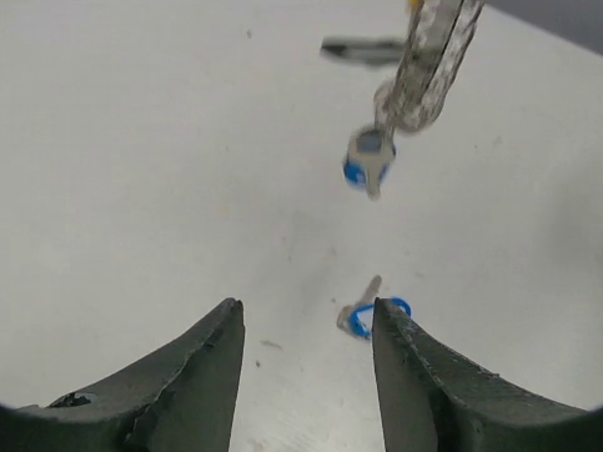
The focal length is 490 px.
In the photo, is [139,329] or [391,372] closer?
[391,372]

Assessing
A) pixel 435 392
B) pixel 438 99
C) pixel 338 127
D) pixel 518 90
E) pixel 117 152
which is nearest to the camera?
pixel 435 392

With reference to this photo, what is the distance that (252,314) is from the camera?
35.0cm

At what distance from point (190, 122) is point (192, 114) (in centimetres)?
1.1

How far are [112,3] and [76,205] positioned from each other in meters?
0.261

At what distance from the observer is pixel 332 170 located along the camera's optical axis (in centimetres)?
42.7

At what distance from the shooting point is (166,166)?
41.6cm

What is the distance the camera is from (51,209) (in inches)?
15.16

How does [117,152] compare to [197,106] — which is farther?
[197,106]

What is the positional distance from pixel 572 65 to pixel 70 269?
21.24 inches

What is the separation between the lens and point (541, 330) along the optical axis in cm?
36.0

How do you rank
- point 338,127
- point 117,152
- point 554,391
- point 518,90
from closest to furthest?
point 554,391 < point 117,152 < point 338,127 < point 518,90

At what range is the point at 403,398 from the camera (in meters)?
0.097

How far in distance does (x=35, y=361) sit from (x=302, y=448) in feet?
0.607

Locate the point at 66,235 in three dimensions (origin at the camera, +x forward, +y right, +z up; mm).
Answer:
(374, -179, -7)

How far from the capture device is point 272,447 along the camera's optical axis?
0.302 meters

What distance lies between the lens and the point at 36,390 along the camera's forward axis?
311mm

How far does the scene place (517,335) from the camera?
1.170ft

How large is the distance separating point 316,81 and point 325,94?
0.019 meters

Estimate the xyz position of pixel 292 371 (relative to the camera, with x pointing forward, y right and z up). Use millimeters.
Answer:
(330, -6, -99)

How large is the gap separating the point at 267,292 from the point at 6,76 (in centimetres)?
32.5

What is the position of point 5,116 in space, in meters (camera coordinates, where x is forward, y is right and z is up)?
(0.432, -0.258, 0.095)

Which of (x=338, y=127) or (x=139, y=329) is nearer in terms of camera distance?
(x=139, y=329)
